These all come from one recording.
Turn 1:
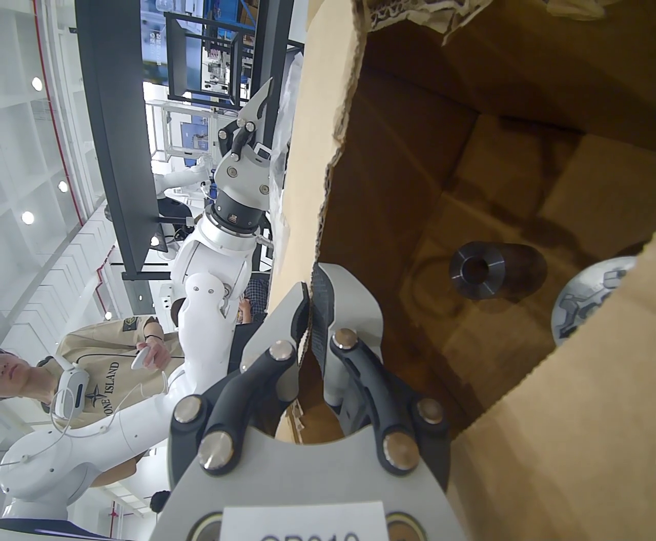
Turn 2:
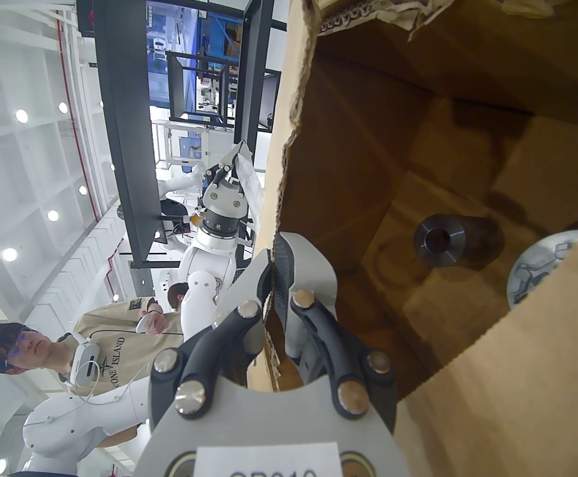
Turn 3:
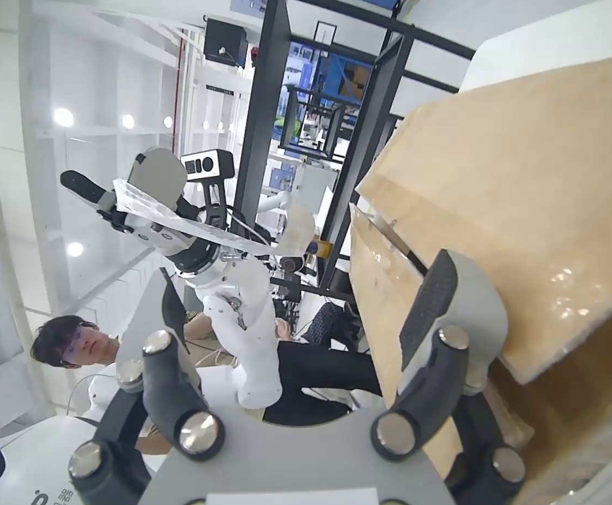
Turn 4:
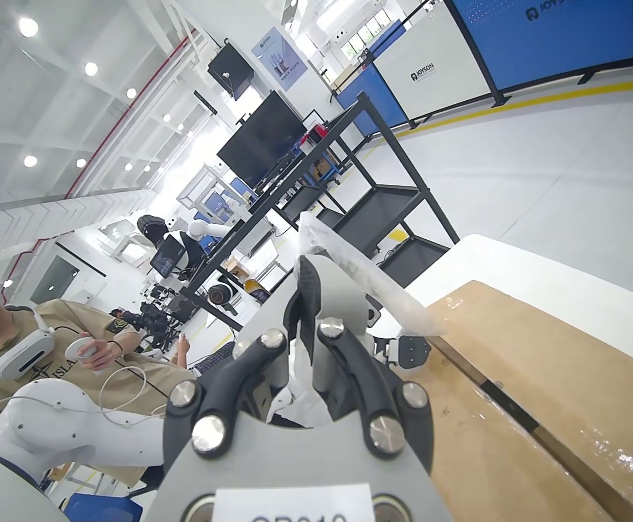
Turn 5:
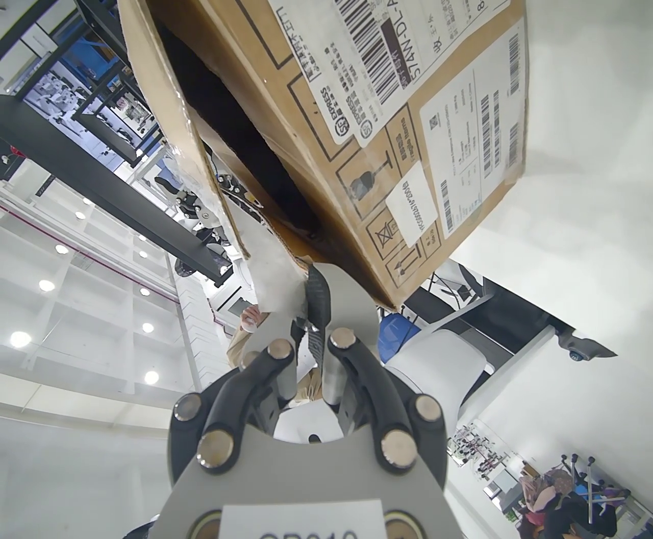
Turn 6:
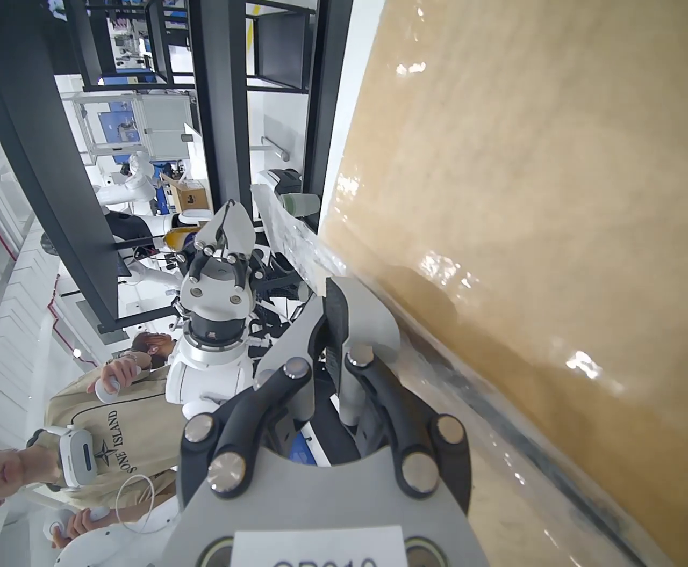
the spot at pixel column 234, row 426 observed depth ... 6.4 cm
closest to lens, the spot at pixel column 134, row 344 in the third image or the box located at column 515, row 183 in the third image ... the spot at pixel column 134, row 344 in the third image
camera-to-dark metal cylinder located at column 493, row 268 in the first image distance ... 15.1 cm
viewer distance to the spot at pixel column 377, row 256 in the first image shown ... 25.1 cm
